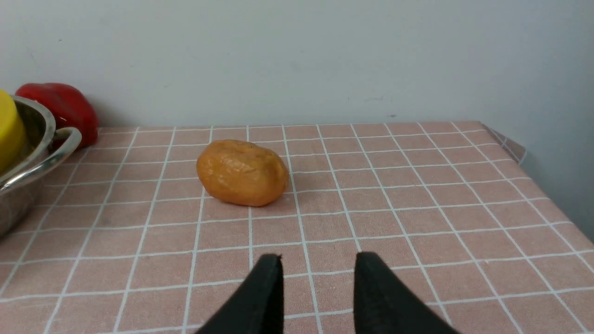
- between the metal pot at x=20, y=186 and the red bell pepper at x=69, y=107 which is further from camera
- The red bell pepper
